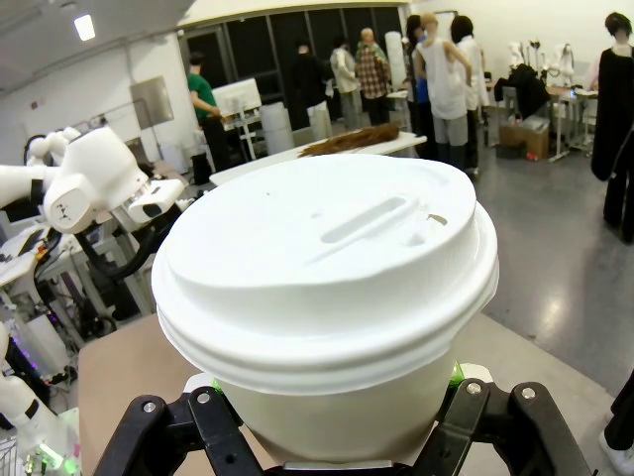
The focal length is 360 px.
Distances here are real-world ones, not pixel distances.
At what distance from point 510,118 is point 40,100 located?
6.755 metres

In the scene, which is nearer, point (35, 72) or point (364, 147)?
point (364, 147)

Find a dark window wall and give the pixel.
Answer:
(287, 40)

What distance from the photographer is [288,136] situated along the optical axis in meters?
4.671

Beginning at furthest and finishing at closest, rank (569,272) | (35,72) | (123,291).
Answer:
(35,72)
(123,291)
(569,272)

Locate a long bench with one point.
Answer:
(260, 167)

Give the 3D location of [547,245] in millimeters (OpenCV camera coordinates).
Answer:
(1663, -8, 2243)

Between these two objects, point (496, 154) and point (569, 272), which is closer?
point (569, 272)

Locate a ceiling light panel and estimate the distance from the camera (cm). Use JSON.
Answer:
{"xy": [84, 27], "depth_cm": 291.8}

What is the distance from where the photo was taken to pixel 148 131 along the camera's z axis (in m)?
5.190

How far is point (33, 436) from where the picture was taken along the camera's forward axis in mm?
590

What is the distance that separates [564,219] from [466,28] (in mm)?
1959

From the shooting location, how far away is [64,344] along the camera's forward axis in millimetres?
2004

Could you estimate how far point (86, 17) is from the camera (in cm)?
265.7

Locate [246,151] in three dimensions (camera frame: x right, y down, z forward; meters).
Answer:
(-0.986, -1.322, 4.842)

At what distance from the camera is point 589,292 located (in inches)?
68.36

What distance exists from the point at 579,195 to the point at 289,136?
358.4 cm

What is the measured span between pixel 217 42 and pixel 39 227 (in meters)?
4.407

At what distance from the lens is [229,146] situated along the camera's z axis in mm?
4616

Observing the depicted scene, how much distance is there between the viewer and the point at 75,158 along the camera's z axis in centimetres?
43.8
